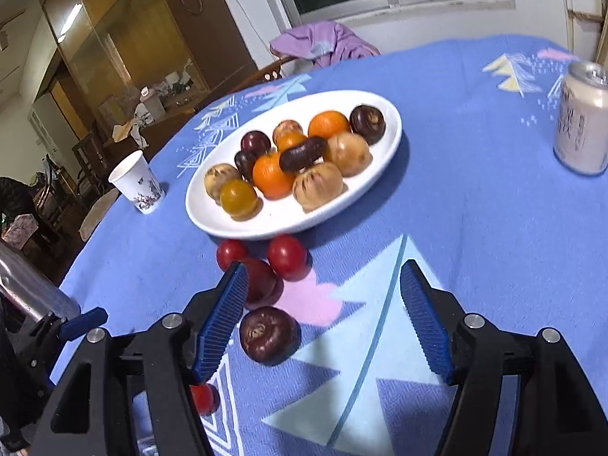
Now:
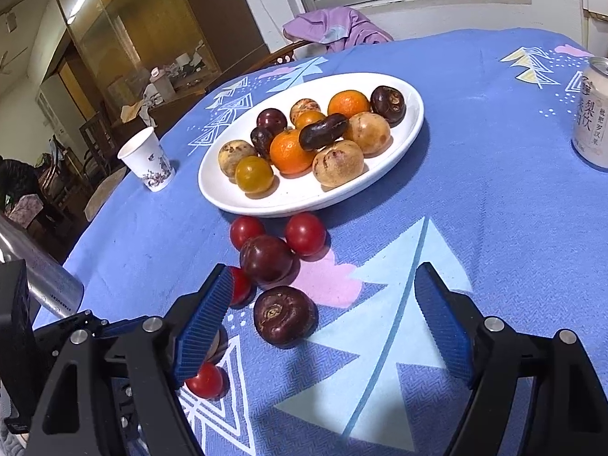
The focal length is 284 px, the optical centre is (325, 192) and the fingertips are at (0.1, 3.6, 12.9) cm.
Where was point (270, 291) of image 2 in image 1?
[255, 311]
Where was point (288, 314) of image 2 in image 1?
[271, 333]
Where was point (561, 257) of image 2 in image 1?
[544, 267]
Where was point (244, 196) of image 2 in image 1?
[230, 219]
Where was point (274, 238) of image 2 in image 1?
[257, 260]
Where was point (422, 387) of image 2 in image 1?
[401, 401]
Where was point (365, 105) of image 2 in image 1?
[344, 125]
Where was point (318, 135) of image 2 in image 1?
[297, 159]
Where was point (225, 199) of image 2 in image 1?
[210, 223]
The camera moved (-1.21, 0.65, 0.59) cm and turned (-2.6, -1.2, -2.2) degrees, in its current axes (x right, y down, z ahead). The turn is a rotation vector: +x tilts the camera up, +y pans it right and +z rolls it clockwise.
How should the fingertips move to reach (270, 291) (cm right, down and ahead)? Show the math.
Match in image 1: (255, 311)
Lens distortion: too large to triangulate
Estimated depth: about 18.2 cm
Right of the camera: about -3.7 cm
Down from the camera: about 6.7 cm
From the fingertips = (right, down, depth) - fingertips = (-3.7, 6.7, 18.2) - (0.1, 3.6, 12.9) = (-3.8, 3.1, 5.3) cm
Would the fingertips close on that exact spot? no
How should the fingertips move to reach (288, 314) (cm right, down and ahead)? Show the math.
Match in image 1: (271, 333)
Lens distortion: too large to triangulate
Estimated depth: about 16.5 cm
Right of the camera: about -2.3 cm
Down from the camera: about 7.6 cm
From the fingertips = (right, down, depth) - fingertips = (-2.3, 7.6, 16.5) - (0.1, 3.6, 12.9) = (-2.4, 4.0, 3.6) cm
Would the fingertips close on that exact spot? no
